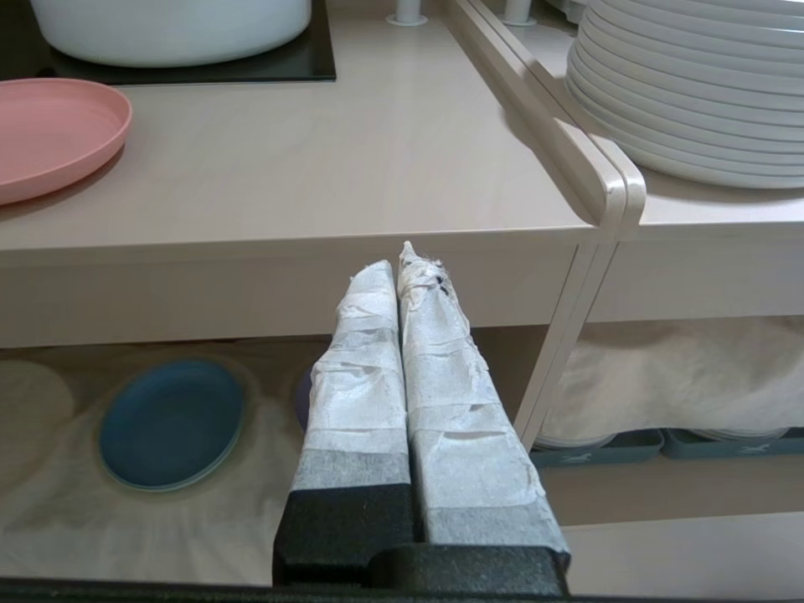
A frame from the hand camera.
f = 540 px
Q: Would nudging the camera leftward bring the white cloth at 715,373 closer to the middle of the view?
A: no
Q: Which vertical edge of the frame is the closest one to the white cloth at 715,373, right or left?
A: right
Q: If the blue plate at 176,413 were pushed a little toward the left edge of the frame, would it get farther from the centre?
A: yes
